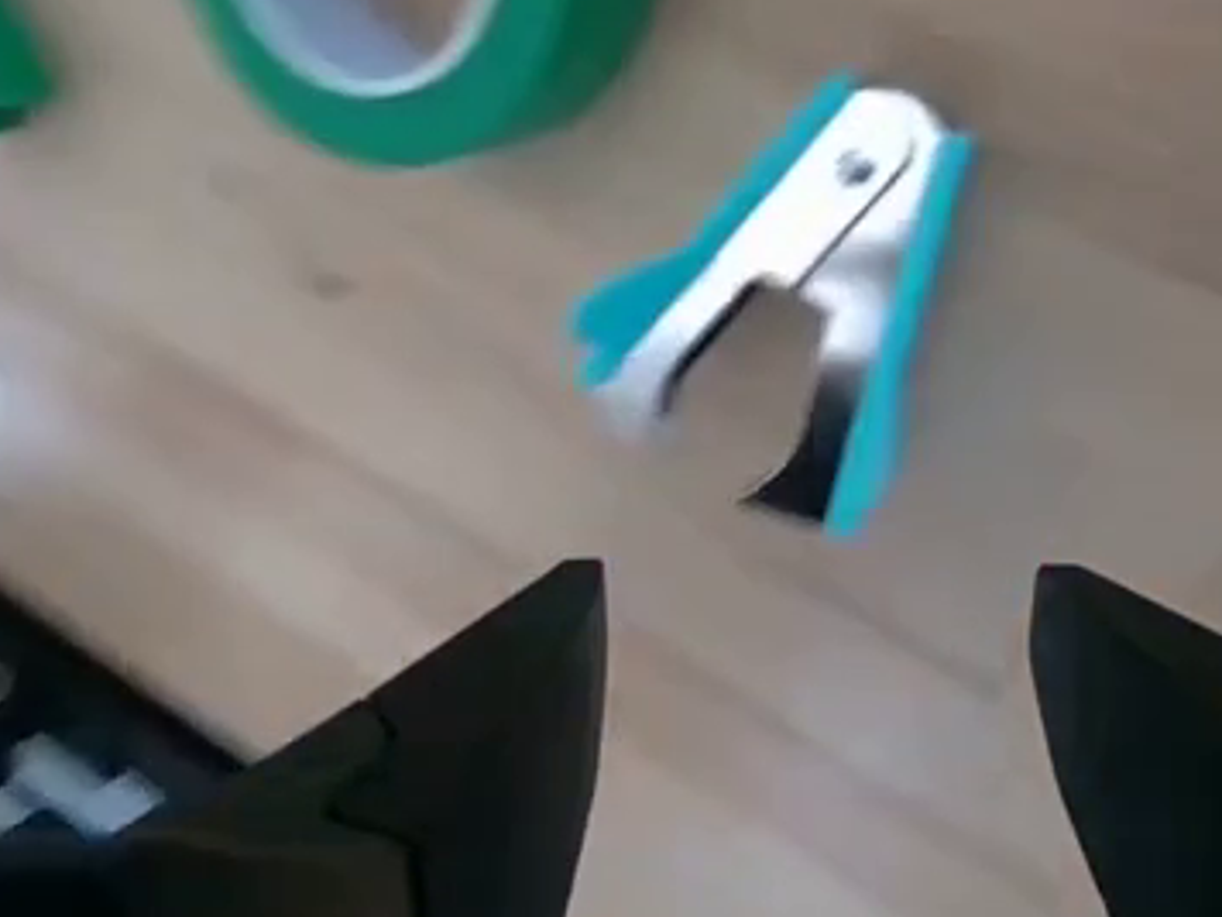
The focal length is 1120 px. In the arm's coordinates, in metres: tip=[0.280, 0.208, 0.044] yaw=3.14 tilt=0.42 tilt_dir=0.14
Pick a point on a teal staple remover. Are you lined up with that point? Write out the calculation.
Teal staple remover: pixel (825, 231)
Spot straight below the gripper: (962, 405)
Error right in the image: about -0.016 m
Error up in the image: about 0.027 m
Image right, in the arm's axes = (cos(yaw), sin(yaw)) = (cos(3.14), sin(3.14)) = (-1.000, 0.002)
Image up, in the arm's axes = (-sin(yaw), cos(yaw)) = (-0.002, -1.000)
Move = error right * image right + error up * image up = -0.016 * (-1.000, 0.002) + 0.027 * (-0.002, -1.000) = (0.016, -0.027) m
Goal = tip + move = (0.280, 0.208) + (0.016, -0.027) = (0.296, 0.181) m
Distance to move = sqrt(0.016^2 + (-0.027)^2) = 0.031 m
Lined up (within 0.02 m)? 0.031 >= 0.02, so no
